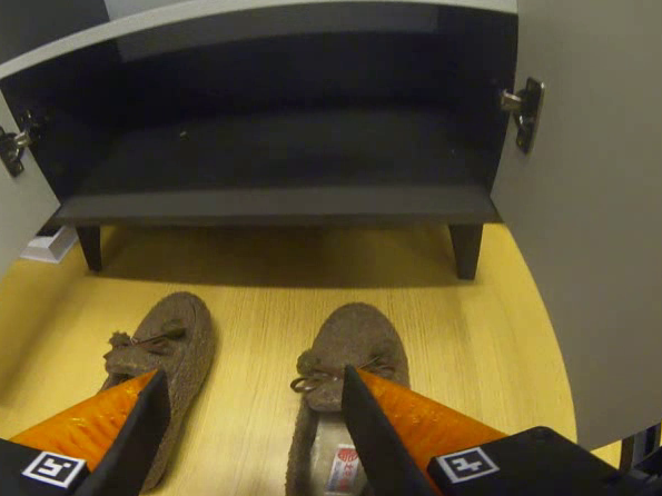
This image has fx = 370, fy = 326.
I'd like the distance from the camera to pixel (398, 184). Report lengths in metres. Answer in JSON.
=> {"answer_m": 0.324}
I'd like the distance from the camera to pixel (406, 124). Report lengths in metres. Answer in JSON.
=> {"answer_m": 0.416}
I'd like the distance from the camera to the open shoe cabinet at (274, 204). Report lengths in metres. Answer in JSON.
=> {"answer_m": 0.307}
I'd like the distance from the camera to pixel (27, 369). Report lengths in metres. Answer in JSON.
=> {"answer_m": 0.272}
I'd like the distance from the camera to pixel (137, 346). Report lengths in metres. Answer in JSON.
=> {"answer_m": 0.241}
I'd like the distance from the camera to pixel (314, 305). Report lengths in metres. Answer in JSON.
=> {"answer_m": 0.371}
